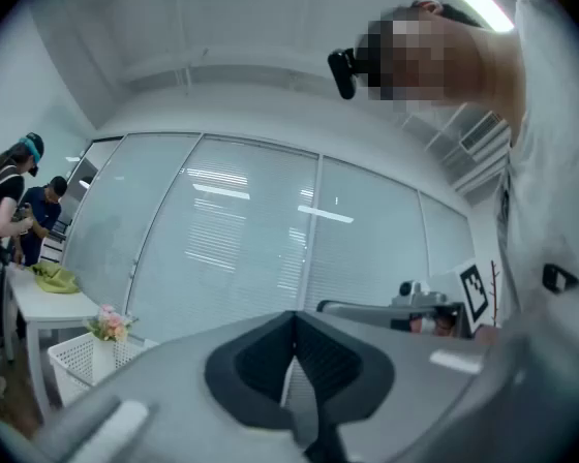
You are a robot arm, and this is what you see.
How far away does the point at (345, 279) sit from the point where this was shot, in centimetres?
95.9 cm
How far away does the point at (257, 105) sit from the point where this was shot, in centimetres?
144.5 cm
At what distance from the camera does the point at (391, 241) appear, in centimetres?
109.3 cm
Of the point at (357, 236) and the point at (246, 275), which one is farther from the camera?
the point at (357, 236)
